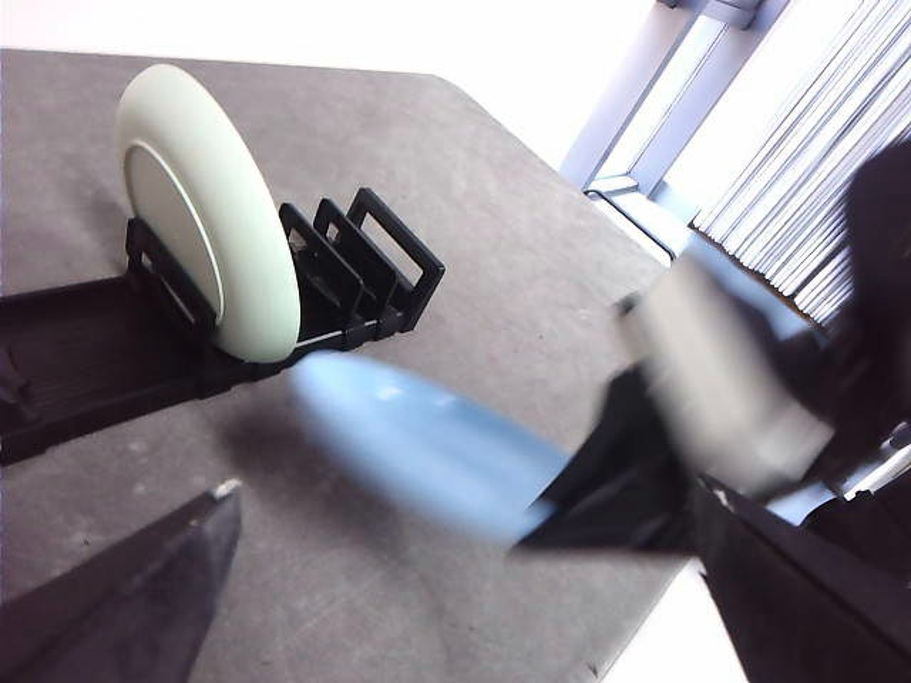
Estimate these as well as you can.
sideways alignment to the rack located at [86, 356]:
10.2 inches to the left
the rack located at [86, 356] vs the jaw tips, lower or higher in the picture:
higher
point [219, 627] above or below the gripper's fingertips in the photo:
below
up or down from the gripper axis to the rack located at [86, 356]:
down
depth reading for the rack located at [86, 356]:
17.3 inches
